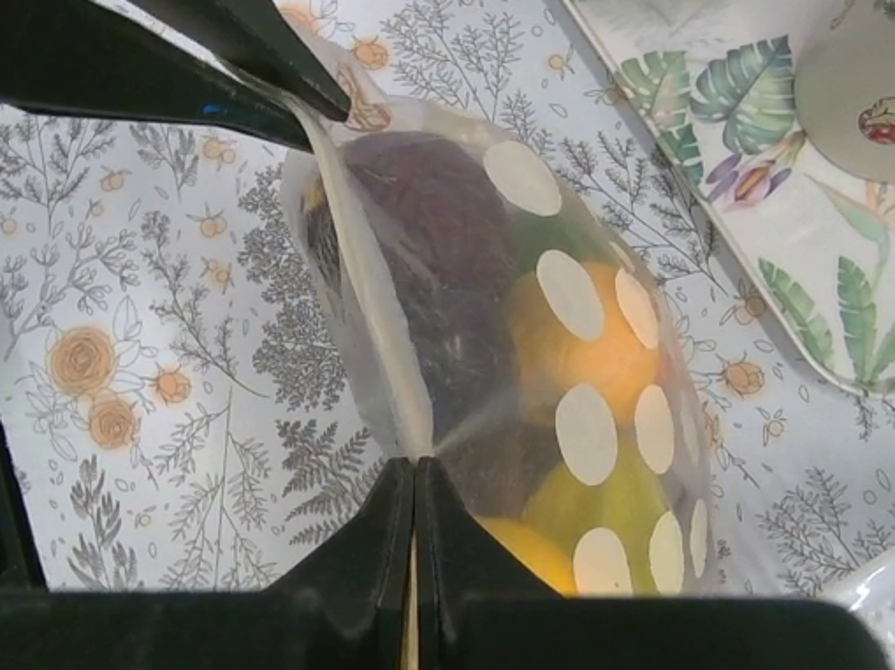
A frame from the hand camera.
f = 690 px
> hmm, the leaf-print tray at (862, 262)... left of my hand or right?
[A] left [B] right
B
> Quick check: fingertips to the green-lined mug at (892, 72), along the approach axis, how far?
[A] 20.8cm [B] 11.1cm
A
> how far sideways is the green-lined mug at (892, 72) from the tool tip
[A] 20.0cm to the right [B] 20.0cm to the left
A
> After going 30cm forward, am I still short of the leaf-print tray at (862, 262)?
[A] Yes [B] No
B
